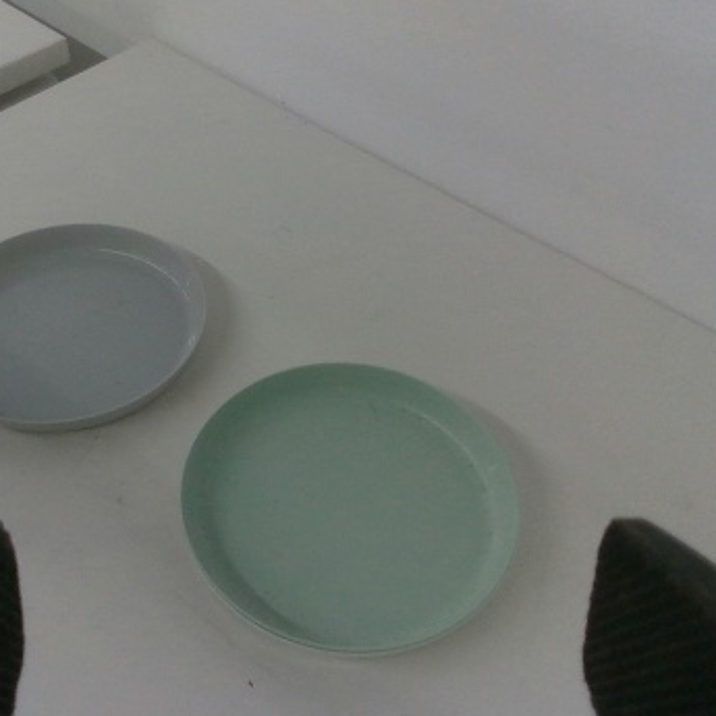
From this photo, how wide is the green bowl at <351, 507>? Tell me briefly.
The width of the green bowl at <351, 507> is 18.6 centimetres.
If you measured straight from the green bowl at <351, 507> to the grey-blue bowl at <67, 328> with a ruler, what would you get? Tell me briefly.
distance from the green bowl at <351, 507> to the grey-blue bowl at <67, 328> is roughly 23.0 centimetres
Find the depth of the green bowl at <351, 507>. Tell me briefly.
The range from the camera to the green bowl at <351, 507> is 53.6 centimetres.
